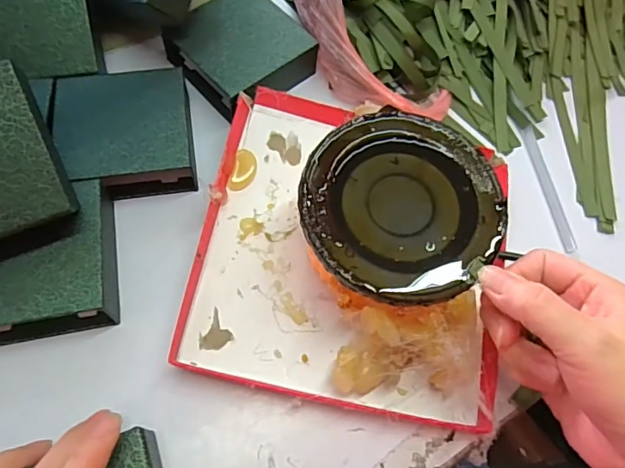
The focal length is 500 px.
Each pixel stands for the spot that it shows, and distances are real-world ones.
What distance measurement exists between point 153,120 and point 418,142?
185mm

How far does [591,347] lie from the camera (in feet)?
0.760

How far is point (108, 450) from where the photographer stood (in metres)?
0.244

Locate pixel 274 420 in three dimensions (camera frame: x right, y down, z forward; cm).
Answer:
(-2.3, 11.1, 31.1)

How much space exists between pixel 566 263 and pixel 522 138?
16.6cm

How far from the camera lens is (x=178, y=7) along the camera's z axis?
1.190 feet

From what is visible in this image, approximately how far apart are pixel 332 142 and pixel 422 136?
0.181 feet

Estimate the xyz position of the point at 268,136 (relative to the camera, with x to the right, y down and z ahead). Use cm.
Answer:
(-3.3, -7.3, 37.1)

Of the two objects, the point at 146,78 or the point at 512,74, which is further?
the point at 512,74

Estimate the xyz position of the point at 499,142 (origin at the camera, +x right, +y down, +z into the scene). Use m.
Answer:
(0.151, -0.074, 0.406)

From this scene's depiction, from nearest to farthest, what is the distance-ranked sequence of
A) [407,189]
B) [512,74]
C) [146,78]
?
[407,189] < [146,78] < [512,74]

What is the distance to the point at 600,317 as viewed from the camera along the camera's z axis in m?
0.251

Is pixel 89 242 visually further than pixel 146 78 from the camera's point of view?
No

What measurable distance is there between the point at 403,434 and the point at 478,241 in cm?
12.6

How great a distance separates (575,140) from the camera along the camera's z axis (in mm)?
414

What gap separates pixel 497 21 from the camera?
429 mm

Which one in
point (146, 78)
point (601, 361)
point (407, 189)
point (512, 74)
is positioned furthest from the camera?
point (512, 74)

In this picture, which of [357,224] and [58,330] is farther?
[58,330]

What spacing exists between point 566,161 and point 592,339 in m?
0.214

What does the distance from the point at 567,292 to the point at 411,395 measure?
112mm

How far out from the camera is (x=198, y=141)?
1.281 ft

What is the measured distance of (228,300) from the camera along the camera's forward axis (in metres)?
0.329

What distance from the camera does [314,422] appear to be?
1.021ft
